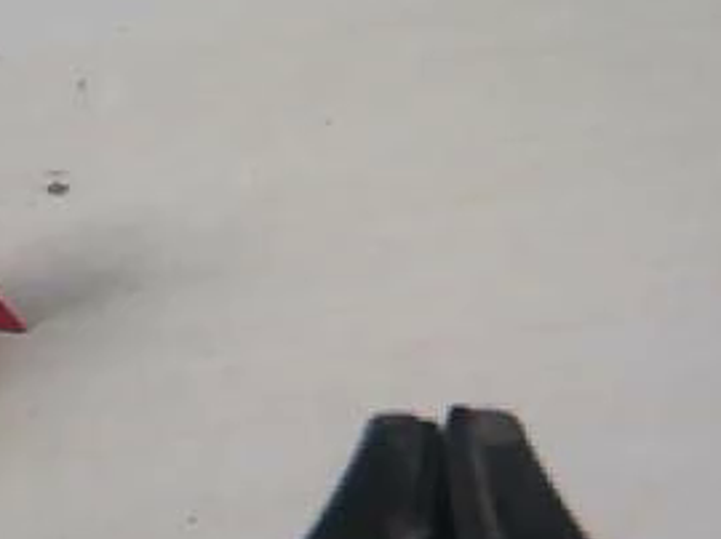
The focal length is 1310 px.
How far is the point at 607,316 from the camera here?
1.241 ft

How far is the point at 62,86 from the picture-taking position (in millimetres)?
514

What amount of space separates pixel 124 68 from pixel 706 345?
10.42 inches

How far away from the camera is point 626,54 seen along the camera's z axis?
478 millimetres

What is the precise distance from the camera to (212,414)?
37.2cm

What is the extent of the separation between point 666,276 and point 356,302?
93 mm

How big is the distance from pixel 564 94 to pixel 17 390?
21.0 cm

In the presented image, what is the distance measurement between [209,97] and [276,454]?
181mm

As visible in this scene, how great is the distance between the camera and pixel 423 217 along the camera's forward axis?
42.3cm

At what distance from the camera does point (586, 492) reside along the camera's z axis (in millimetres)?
333

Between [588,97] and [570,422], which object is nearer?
[570,422]

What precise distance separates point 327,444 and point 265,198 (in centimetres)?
11.2

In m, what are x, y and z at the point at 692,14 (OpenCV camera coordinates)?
(0.127, -0.098, 0.492)

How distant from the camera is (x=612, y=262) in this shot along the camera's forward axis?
39.4 centimetres

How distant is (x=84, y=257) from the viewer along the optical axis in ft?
1.419

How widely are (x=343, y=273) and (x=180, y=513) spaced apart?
0.311ft

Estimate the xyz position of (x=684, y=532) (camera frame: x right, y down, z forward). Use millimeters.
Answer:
(78, 63, 320)

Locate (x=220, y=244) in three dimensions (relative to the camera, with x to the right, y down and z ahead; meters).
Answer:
(-0.045, -0.008, 0.427)

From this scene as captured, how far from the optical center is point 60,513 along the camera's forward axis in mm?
354
